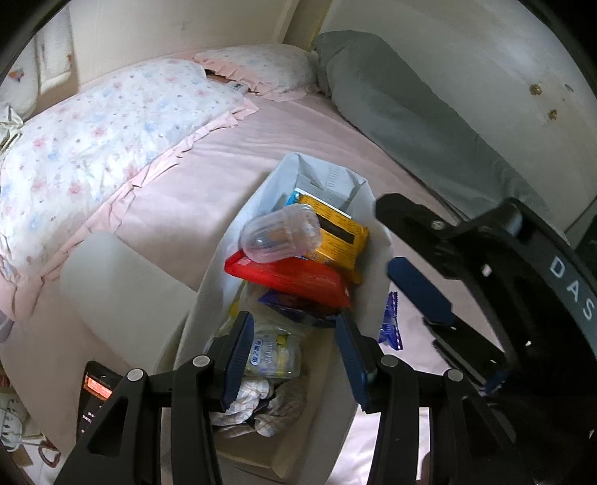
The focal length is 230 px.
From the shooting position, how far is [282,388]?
16.7cm

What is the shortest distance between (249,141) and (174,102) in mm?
176

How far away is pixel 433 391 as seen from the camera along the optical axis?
0.061 metres

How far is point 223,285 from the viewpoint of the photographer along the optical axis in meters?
0.177

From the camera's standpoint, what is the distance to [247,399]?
143mm

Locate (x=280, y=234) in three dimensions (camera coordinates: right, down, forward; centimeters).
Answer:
(-1.1, -1.9, 17.4)

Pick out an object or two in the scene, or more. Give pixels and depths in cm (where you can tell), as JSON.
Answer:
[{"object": "clear plastic jar", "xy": [280, 234]}, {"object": "white fabric bin", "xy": [209, 283], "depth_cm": 15.4}, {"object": "crumpled checked cloth", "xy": [261, 406], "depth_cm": 14.8}, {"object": "red packet", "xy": [291, 276], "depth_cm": 18.3}, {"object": "yellow packet", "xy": [335, 238], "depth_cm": 22.5}]

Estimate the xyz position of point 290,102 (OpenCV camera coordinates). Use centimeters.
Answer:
(-1.3, -46.6, 56.8)

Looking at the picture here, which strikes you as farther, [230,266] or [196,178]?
[196,178]

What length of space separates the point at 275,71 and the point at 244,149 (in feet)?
1.356

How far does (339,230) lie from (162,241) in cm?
21.2

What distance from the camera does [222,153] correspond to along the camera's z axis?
14.31 inches

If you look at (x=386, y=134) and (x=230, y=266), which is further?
(x=386, y=134)

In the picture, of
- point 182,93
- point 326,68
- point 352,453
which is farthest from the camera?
point 326,68

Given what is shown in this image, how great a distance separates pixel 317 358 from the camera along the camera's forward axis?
221mm

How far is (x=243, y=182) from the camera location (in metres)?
0.339

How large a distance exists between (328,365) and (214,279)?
144mm

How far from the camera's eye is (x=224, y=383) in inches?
2.68
